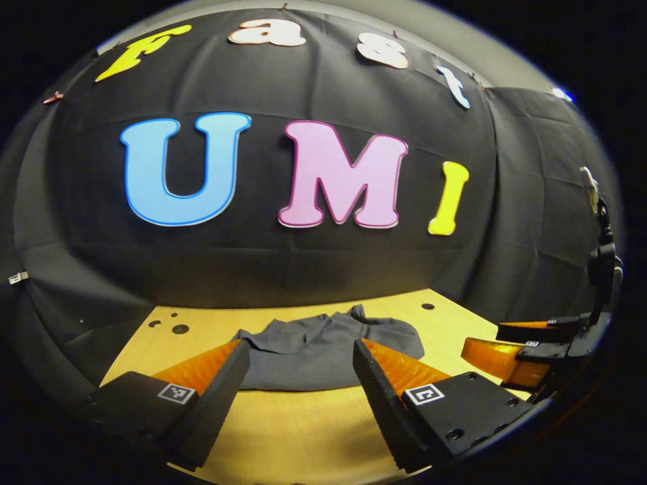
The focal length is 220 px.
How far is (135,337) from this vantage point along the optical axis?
38.2 centimetres

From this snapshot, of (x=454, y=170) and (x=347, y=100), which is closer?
(x=347, y=100)

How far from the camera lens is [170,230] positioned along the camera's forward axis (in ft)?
1.48

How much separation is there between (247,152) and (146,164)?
261 millimetres

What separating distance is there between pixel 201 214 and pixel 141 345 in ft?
1.47

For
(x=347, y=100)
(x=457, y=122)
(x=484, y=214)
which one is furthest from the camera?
(x=484, y=214)

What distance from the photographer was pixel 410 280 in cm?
78.1

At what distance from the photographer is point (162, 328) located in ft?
1.51

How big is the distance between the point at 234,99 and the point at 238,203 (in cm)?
30.9

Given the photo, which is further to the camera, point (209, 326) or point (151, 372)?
point (209, 326)

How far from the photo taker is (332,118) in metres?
0.47

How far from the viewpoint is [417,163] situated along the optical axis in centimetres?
58.8

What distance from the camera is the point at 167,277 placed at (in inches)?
20.08

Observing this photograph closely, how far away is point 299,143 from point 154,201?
39.2 cm

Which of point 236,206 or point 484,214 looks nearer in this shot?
point 236,206

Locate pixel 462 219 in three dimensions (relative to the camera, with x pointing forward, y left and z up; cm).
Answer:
(73.4, -56.1, 10.8)

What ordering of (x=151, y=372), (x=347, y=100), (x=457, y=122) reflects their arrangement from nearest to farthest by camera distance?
1. (x=151, y=372)
2. (x=347, y=100)
3. (x=457, y=122)

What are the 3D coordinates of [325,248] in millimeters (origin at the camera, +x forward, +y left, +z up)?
(611, -5, -18)

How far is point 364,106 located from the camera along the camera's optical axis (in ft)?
1.58

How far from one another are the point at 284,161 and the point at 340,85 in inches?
11.97

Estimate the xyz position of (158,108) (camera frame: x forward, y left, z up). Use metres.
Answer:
(0.314, 0.396, 0.393)

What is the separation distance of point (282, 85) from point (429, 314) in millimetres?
897

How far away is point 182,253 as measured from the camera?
0.49 metres
